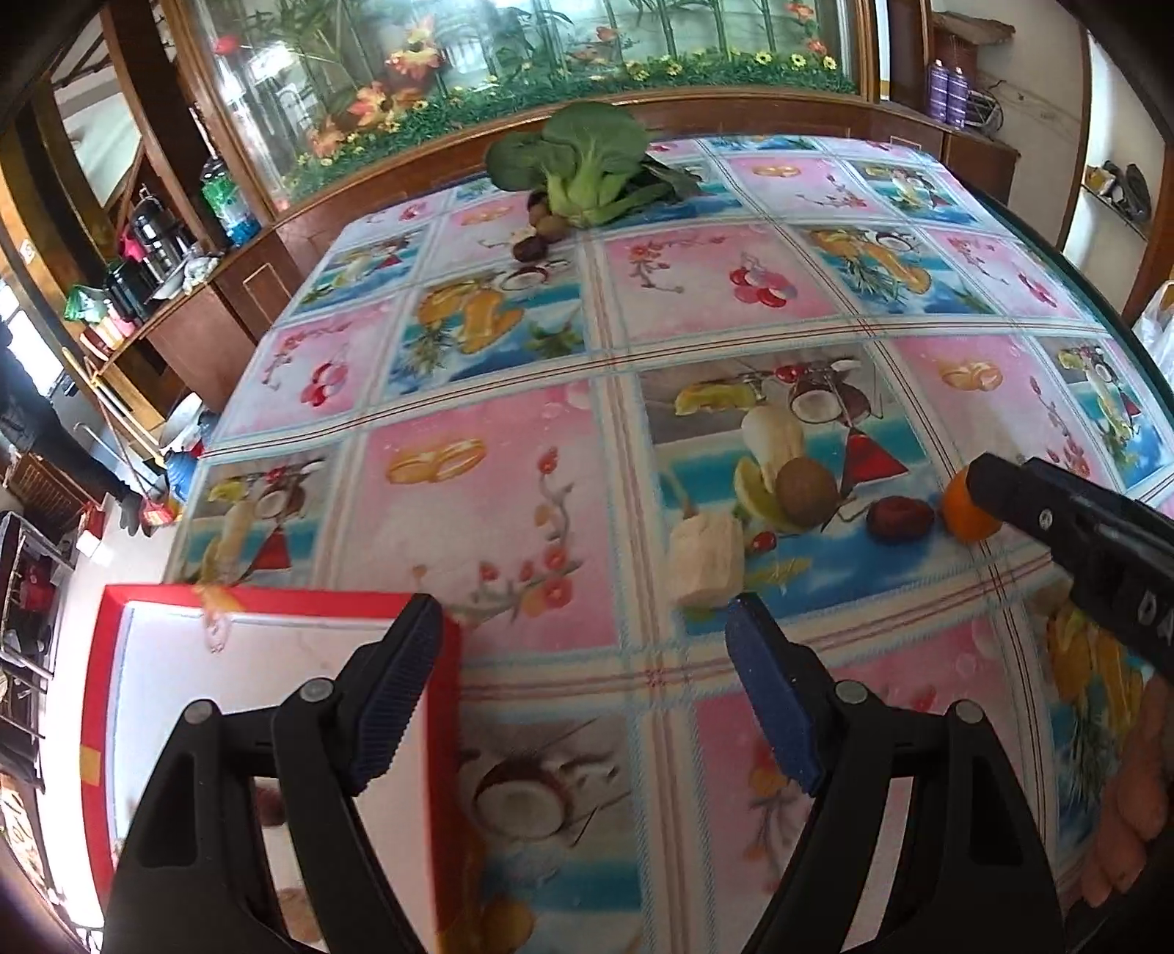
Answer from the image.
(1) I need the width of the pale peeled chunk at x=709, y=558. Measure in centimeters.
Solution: approximately 2.4 cm
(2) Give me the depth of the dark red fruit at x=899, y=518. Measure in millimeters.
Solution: approximately 138 mm
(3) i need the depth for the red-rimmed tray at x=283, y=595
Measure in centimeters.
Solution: approximately 13.8 cm
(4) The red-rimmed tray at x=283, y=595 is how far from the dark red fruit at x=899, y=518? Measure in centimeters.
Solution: approximately 23.1 cm
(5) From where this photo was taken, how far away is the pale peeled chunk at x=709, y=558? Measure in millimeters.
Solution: approximately 128 mm
